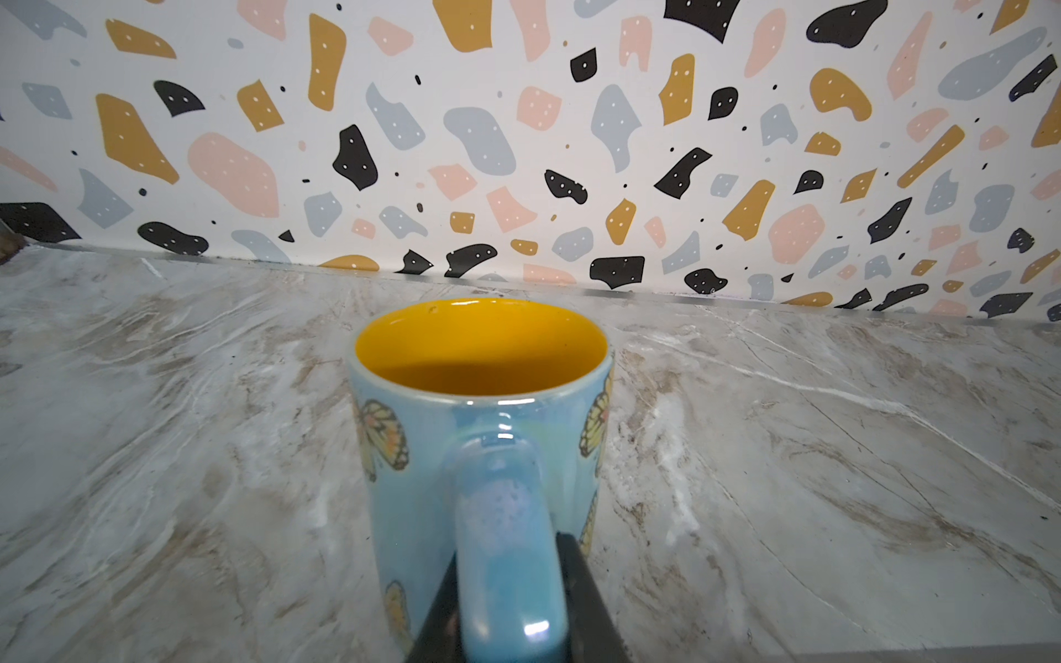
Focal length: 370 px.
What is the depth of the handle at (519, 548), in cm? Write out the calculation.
Real size: about 1.9 cm
Edges: (456, 553), (555, 546)
Size in the image = sqrt((555 - 456)^2 + (553 - 546)^2) = 99 px
Depth = focal length * real size / size in the image = 370 * 1.9 / 99 = 7.1 cm
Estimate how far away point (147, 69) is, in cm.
24.1
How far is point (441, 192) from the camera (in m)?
0.31
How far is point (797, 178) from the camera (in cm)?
33.3
